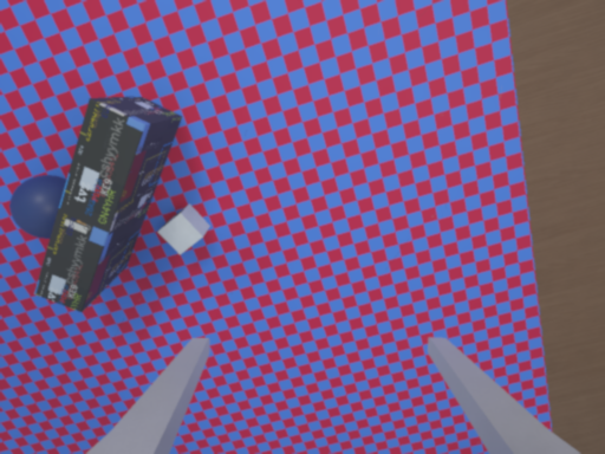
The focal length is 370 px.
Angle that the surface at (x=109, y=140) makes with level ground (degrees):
0
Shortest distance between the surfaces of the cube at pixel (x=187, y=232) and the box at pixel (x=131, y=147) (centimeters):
2.1
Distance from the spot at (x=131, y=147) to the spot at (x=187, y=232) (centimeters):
10.3
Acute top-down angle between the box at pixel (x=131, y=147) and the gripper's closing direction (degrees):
64
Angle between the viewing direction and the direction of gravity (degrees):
20
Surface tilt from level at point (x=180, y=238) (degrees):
0
